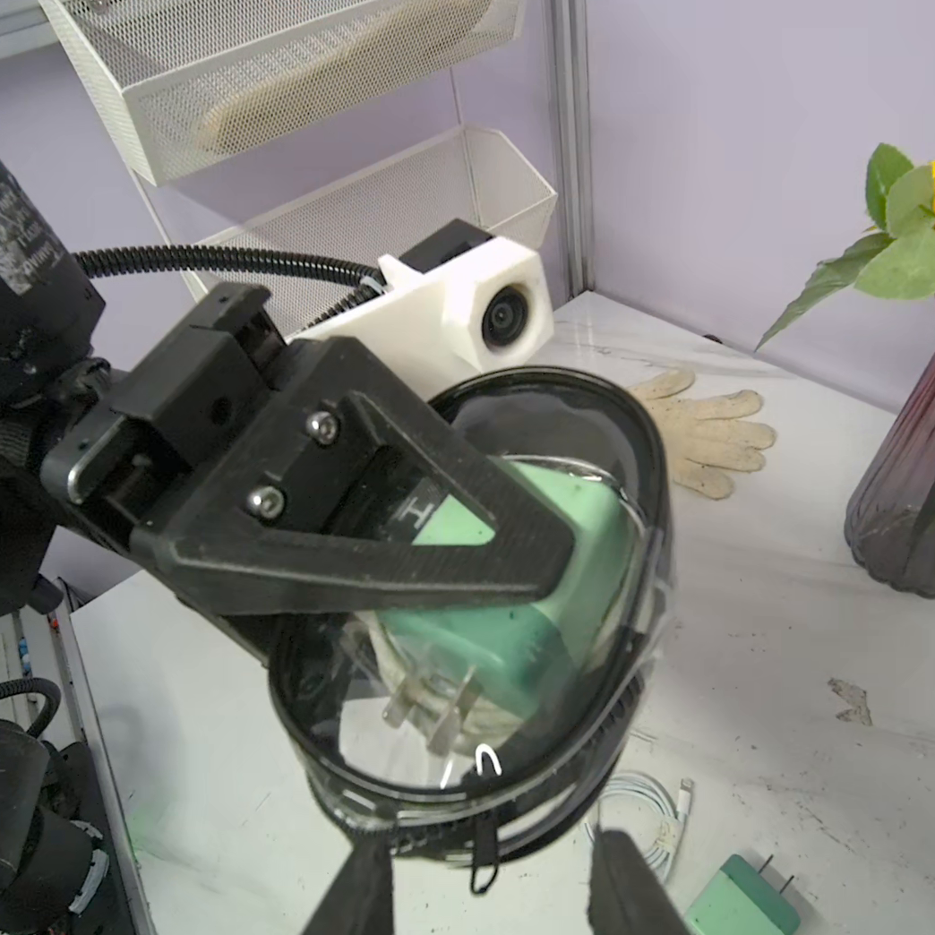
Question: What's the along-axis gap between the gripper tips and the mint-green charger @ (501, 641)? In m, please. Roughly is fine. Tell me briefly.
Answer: Close to 0.03 metres.

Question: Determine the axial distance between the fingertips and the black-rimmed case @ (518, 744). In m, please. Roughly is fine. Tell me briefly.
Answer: 0.02 metres in the pointing direction.

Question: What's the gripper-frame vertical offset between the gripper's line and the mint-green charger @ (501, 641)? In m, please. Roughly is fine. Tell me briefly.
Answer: Target offset 0.02 metres up.

